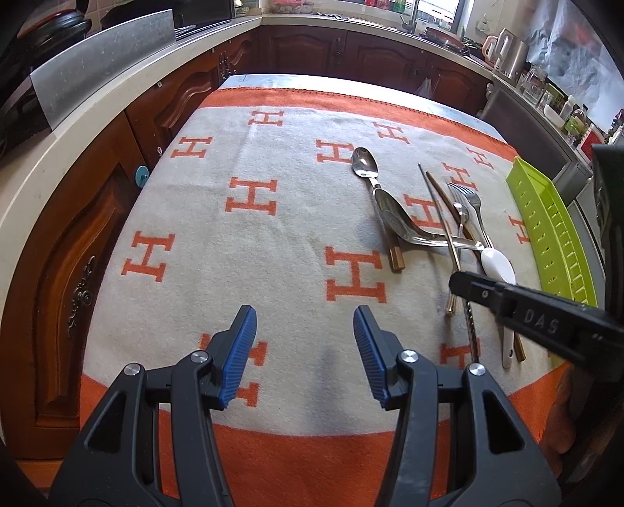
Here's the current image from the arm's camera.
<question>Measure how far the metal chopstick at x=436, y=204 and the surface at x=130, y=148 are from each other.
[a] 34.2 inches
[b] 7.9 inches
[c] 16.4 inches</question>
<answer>c</answer>
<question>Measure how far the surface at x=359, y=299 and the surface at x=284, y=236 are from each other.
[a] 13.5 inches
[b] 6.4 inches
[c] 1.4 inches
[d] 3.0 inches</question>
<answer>d</answer>
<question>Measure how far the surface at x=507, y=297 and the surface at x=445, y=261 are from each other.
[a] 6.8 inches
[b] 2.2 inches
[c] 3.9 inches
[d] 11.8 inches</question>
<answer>c</answer>
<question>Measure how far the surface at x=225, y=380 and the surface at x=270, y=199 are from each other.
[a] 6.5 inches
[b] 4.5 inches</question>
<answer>a</answer>
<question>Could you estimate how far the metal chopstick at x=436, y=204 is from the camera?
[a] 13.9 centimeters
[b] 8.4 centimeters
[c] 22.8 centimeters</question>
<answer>c</answer>
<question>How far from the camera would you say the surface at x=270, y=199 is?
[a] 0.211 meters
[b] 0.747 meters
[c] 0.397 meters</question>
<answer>a</answer>
